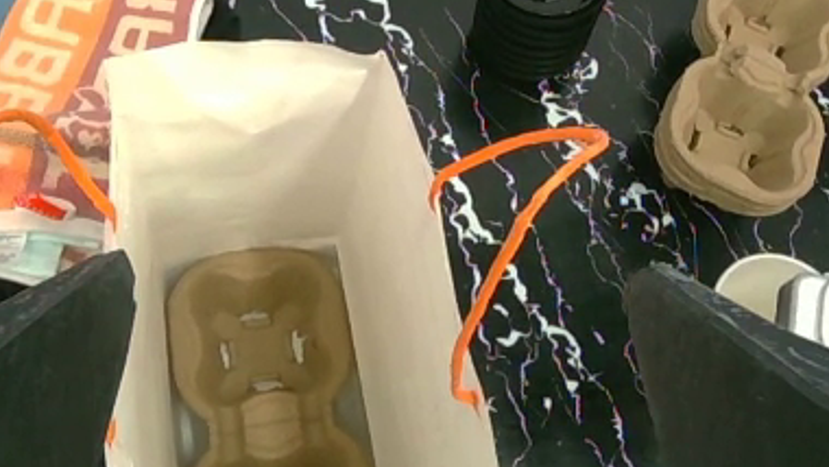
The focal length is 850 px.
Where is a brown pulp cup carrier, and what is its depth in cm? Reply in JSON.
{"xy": [738, 136], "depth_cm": 63.1}
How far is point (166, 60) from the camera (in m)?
0.329
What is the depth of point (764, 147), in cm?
61.9
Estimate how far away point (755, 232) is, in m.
0.629
